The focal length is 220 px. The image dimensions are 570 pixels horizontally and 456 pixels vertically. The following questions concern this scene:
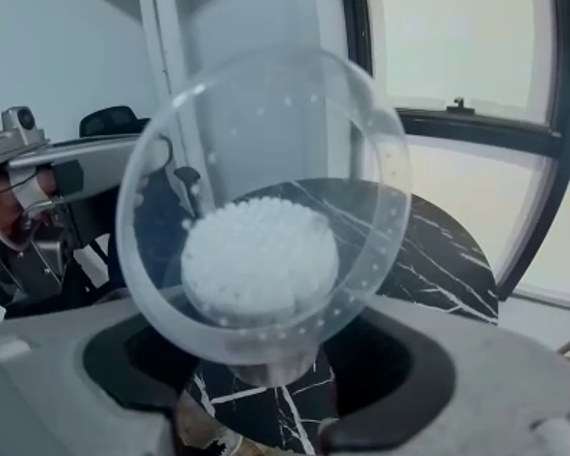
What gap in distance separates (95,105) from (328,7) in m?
1.279

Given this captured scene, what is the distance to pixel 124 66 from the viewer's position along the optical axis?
0.843m

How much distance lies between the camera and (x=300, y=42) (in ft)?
1.894

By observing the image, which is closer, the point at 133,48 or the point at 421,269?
the point at 421,269

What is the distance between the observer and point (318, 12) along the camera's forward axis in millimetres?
480

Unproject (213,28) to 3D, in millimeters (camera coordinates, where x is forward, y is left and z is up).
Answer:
(702, 325, 912)

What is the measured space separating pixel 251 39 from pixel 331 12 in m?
0.341

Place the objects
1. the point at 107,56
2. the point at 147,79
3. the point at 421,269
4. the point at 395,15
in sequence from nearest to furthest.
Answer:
1. the point at 421,269
2. the point at 395,15
3. the point at 107,56
4. the point at 147,79

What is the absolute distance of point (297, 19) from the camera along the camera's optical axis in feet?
1.722

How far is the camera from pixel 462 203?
885mm

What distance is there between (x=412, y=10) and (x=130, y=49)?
1.500 m

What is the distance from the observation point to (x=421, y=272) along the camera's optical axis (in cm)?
44.9

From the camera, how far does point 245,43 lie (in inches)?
26.90

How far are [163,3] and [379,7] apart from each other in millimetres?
940

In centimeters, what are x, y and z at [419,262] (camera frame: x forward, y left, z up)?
(46.9, -30.6, -8.8)

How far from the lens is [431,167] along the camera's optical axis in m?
0.886

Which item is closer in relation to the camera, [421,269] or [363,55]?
[421,269]
